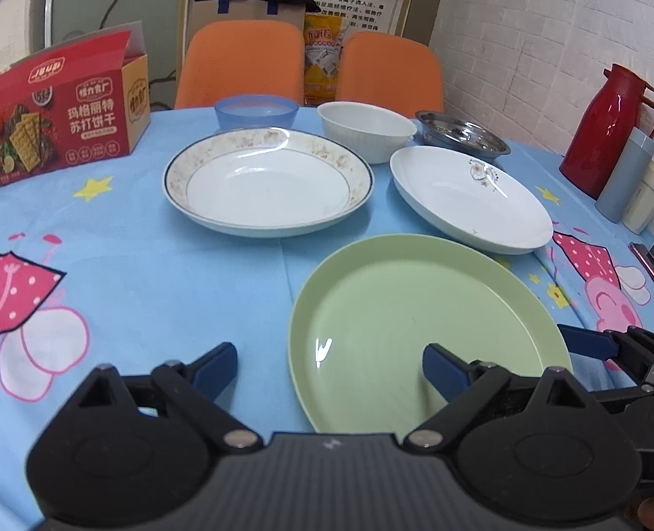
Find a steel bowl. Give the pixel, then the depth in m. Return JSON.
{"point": [462, 132], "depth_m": 0.40}
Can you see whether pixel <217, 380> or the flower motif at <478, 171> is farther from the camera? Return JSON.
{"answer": "flower motif at <478, 171>"}
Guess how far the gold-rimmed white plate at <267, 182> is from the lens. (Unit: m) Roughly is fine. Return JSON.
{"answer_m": 0.27}
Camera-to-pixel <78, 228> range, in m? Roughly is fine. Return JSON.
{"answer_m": 0.20}
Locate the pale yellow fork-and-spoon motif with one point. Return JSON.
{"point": null}
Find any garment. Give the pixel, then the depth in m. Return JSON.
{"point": null, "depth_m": null}
